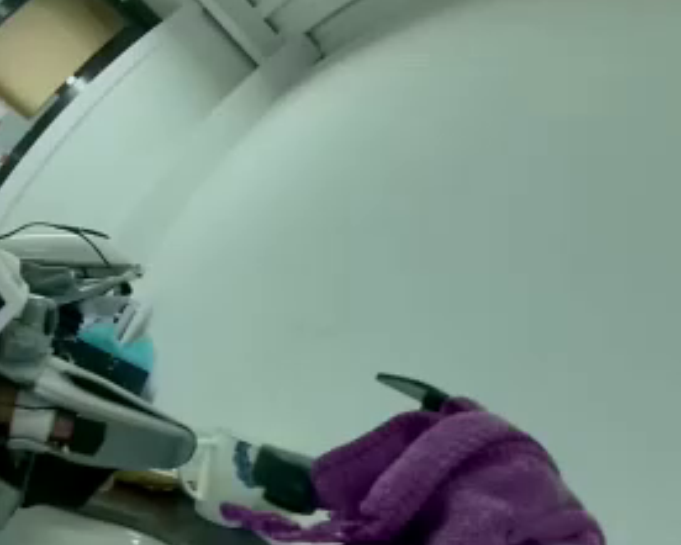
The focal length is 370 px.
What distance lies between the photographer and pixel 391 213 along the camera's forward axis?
1.849ft

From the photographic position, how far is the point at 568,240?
1.005 ft

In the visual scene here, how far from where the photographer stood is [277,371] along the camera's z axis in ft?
1.71

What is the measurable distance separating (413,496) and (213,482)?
352 millimetres

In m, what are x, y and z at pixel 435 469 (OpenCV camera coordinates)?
(0.023, 0.053, 0.090)

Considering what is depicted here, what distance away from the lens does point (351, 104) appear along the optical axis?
1119 mm

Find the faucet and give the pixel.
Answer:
(430, 398)

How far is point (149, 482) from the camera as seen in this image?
0.37 m

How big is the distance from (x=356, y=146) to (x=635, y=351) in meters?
0.75

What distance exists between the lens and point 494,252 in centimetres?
36.6

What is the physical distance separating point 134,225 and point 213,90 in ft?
3.84

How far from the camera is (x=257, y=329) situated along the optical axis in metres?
0.63

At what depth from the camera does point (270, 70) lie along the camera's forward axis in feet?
8.49

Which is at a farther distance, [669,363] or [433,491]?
[669,363]

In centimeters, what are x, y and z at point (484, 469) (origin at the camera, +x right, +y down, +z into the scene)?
(3.7, 5.4, 8.6)

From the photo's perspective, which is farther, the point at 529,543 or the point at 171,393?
the point at 171,393

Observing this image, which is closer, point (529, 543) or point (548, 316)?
point (529, 543)

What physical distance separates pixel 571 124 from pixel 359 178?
1.313 feet
